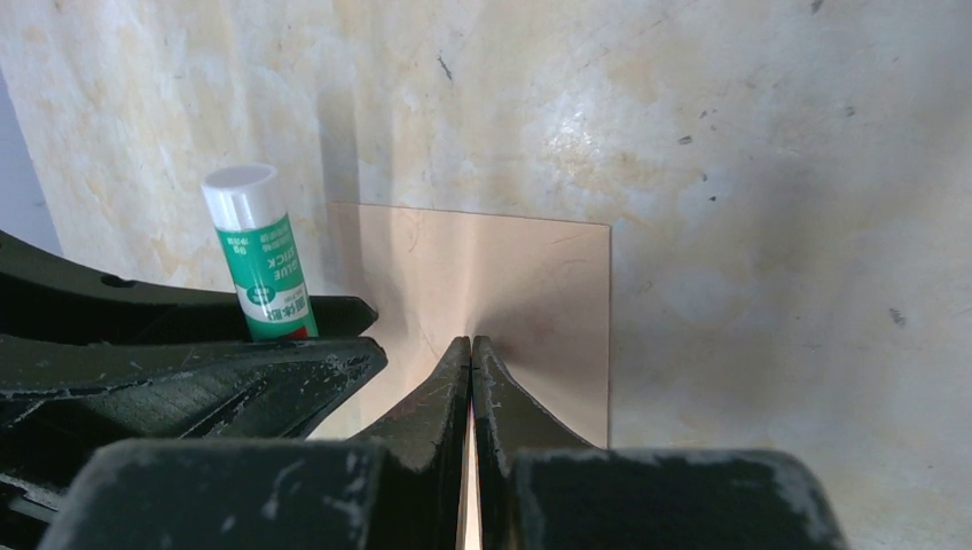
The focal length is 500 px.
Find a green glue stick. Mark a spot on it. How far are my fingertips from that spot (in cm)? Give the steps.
Where the fingertips would meet: at (473, 346), depth ≈ 14.9 cm
Green glue stick: at (244, 201), depth ≈ 12.6 cm
Ahead = object depth - fingertip depth = 12.6 - 14.9 = -2.3 cm
Right of the fingertips ≈ -5.8 cm
Down from the fingertips ≈ -4.0 cm
Total distance = √(ahead² + right² + down²) = √((-2.3)² + (-5.8)² + (-4.0)²) = 7.4 cm
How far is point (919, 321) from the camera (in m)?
0.083
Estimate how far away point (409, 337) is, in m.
0.175
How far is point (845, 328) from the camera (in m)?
0.090
